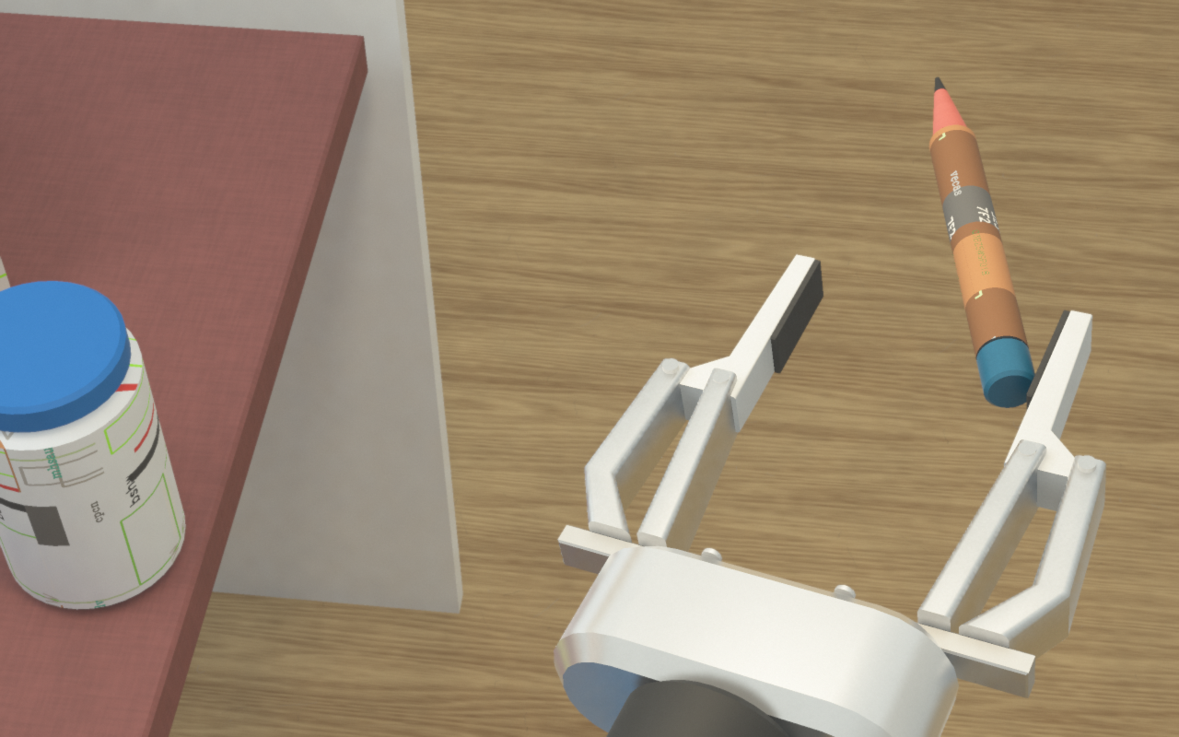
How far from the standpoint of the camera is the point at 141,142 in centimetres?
105.7

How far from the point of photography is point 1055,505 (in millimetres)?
486

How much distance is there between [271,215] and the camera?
1.017 metres

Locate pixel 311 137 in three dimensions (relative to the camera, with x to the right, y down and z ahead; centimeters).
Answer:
(-15.2, -12.6, 105.9)

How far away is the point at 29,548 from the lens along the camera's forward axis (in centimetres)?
81.3

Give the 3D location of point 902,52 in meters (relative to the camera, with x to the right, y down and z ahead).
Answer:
(0.343, -0.347, 2.120)

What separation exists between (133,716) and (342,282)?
0.569 m

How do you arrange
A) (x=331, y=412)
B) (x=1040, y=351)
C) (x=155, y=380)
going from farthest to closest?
1. (x=1040, y=351)
2. (x=331, y=412)
3. (x=155, y=380)

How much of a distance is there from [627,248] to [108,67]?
875 mm

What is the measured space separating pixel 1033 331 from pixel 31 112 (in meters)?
1.061

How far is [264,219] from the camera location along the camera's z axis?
101.5 centimetres

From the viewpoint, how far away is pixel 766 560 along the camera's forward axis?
1.657 metres

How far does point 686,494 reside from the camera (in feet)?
1.606

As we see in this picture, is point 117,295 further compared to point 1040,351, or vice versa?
point 1040,351

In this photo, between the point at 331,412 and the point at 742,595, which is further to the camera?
the point at 331,412

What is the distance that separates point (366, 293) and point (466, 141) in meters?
0.706

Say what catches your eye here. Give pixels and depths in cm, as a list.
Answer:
- jar [80,451]: 77.0 cm

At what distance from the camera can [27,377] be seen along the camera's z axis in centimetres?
76.1
